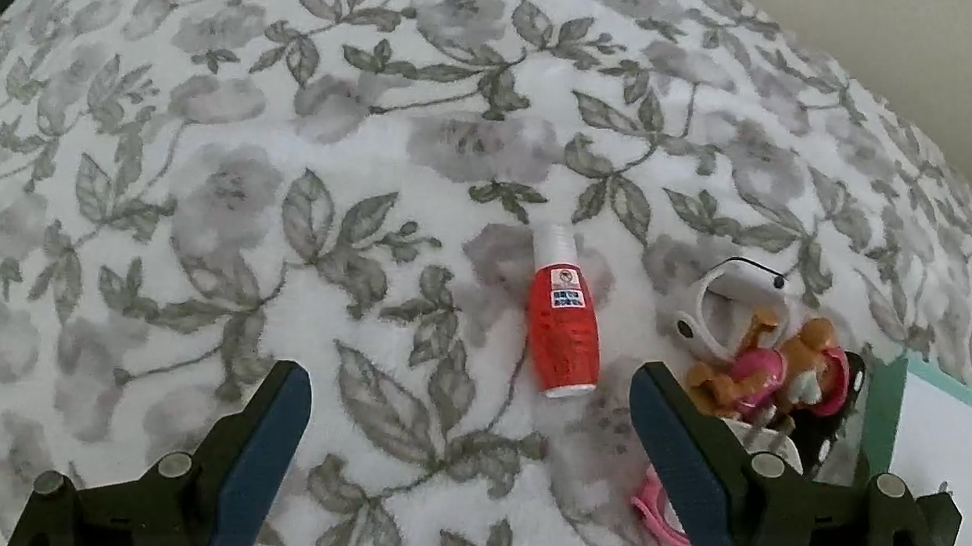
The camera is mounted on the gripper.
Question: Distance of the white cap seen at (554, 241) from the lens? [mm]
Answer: 204 mm

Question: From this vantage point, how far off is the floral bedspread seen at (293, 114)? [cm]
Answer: 24.4 cm

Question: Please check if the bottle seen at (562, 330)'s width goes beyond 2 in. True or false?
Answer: False

